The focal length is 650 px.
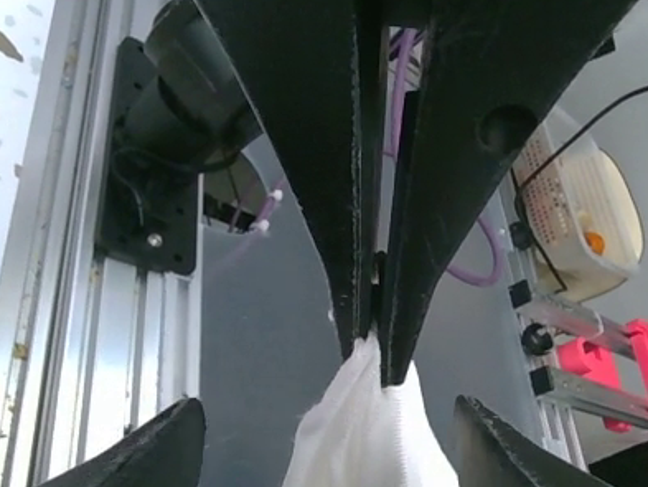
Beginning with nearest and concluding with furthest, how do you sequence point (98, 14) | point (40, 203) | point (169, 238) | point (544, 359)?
1. point (40, 203)
2. point (169, 238)
3. point (98, 14)
4. point (544, 359)

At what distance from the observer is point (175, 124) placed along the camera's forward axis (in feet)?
1.424

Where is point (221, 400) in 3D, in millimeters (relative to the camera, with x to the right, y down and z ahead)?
(-68, 105, 427)

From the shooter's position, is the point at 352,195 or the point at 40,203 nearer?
the point at 352,195

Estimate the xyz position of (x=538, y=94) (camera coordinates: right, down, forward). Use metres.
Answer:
(0.028, -0.019, 0.084)

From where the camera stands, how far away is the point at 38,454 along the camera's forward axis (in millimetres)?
342

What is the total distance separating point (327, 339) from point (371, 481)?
37.3 cm

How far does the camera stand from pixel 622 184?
4.462ft

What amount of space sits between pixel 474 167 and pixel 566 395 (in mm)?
684

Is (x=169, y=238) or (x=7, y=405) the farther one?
(x=169, y=238)

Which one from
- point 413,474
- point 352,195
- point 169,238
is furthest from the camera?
point 169,238

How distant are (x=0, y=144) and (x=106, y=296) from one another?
115mm

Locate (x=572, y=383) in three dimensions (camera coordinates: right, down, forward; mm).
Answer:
(292, 164, 724)

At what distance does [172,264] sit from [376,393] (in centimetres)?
32.2

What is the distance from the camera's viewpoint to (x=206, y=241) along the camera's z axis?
48.7 centimetres

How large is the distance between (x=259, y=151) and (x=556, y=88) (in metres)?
0.505

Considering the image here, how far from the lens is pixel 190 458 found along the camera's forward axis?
129mm

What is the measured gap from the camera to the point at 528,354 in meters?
0.725

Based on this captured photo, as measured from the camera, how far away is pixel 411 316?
0.419 ft

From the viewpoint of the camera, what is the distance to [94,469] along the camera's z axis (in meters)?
0.099

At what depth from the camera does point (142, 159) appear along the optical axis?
1.514ft

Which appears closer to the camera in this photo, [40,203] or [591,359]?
[40,203]
